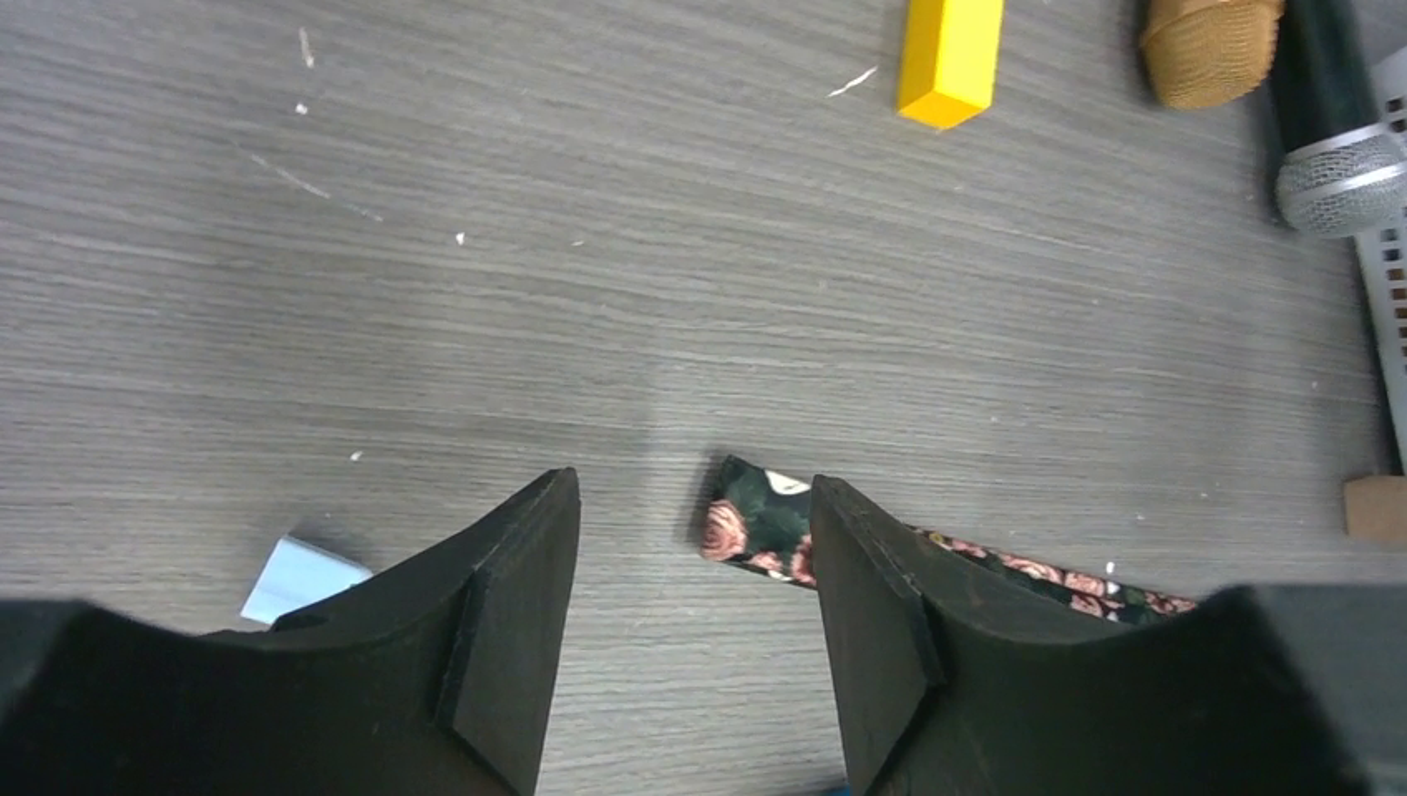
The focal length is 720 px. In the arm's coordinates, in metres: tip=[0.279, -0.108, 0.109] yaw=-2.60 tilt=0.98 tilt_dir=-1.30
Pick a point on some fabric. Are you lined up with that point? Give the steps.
Fabric: pixel (759, 509)
Going straight down, the gripper lands at: (586, 470)
Gap right in the picture: about 0.055 m
Gap up in the picture: about -0.013 m
Picture right, in the arm's axes = (cos(yaw), sin(yaw)) = (cos(-2.60), sin(-2.60)) = (-0.857, -0.516)
Picture up, in the arm's axes = (-sin(yaw), cos(yaw)) = (0.516, -0.857)
Move = gap right * picture right + gap up * picture up = 0.055 * (-0.857, -0.516) + (-0.013) * (0.516, -0.857) = (-0.054, -0.017) m
Target = tip + move = (0.279, -0.108) + (-0.054, -0.017) = (0.225, -0.125) m
Length of the move = sqrt((-0.054)^2 + (-0.017)^2) = 0.057 m
Lined up (within 0.02 m)? 0.057 >= 0.02, so no
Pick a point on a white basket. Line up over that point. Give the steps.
White basket: pixel (1384, 241)
Going straight down, the gripper lands at: (586, 470)
Gap right in the picture: about 0.409 m
Gap up in the picture: about 0.112 m
Picture right, in the arm's axes = (cos(yaw), sin(yaw)) = (cos(-2.60), sin(-2.60)) = (-0.857, -0.516)
Picture up, in the arm's axes = (-sin(yaw), cos(yaw)) = (0.516, -0.857)
Move = gap right * picture right + gap up * picture up = 0.409 * (-0.857, -0.516) + 0.112 * (0.516, -0.857) = (-0.293, -0.307) m
Target = tip + move = (0.279, -0.108) + (-0.293, -0.307) = (-0.014, -0.415) m
Length of the move = sqrt((-0.293)^2 + (-0.307)^2) = 0.424 m
Lined up to begin with (within 0.02 m)? 0.424 >= 0.02, so no
